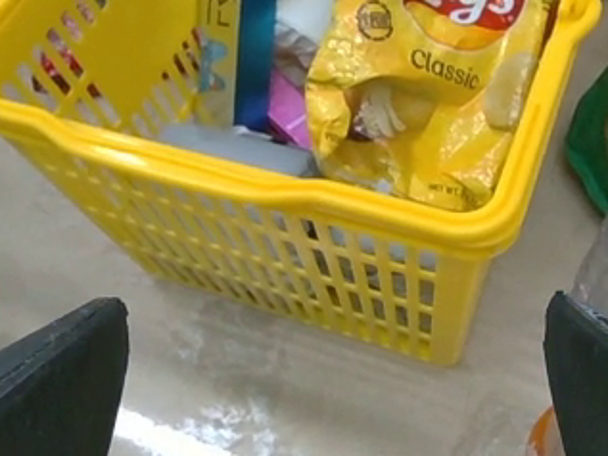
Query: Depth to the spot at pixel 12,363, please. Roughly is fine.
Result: About 108 millimetres.
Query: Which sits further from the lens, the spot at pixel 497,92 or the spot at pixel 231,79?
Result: The spot at pixel 231,79.
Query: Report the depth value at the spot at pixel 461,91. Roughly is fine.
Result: About 469 millimetres.
